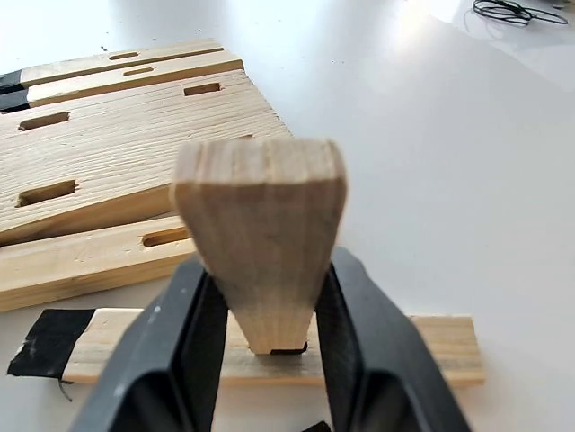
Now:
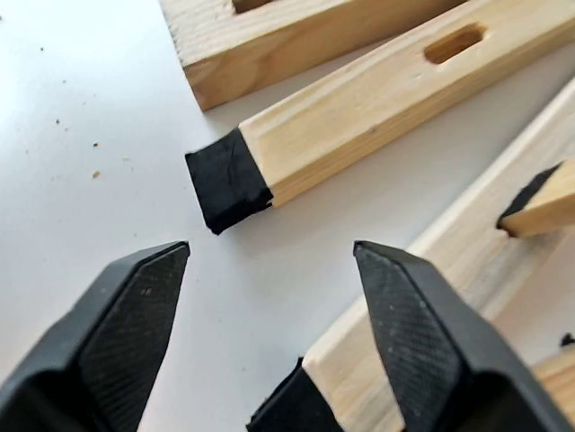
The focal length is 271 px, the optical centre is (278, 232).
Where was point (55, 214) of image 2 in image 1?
out of view
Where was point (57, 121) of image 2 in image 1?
out of view
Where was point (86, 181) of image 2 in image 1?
out of view
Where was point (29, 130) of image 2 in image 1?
out of view
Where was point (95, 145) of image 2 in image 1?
out of view
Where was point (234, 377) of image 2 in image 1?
out of view
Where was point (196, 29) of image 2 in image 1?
out of view
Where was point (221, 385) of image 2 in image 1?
out of view
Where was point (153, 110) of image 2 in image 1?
out of view
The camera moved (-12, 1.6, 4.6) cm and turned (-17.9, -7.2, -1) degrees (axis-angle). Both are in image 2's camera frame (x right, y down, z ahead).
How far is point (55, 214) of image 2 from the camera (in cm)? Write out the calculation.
Match in image 1: out of view, so can't triangulate
Depth ~ 13.8 cm
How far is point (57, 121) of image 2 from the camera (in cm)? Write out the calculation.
Match in image 1: out of view, so can't triangulate
Depth ~ 15.3 cm
